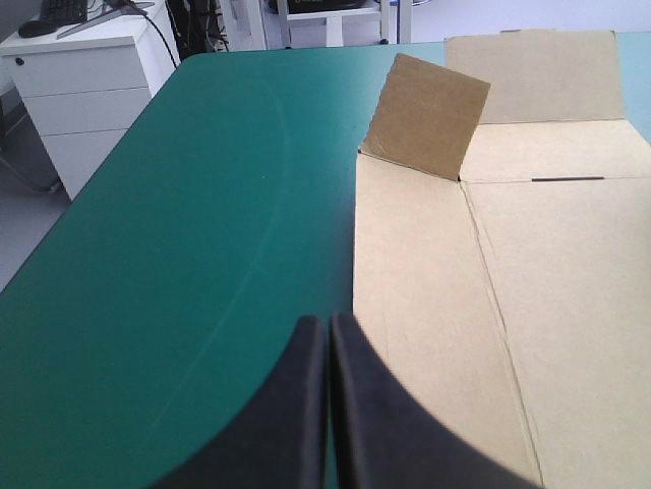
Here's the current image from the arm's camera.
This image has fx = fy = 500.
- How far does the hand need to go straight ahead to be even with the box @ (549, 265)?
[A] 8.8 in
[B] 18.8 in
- A
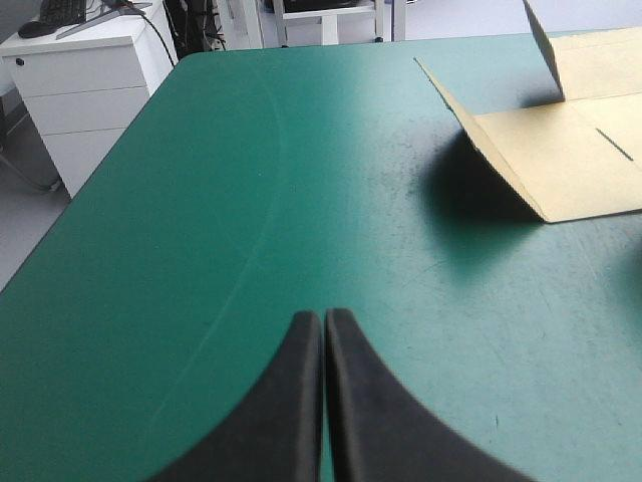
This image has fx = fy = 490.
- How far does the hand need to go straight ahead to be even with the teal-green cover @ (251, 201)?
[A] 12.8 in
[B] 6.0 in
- A
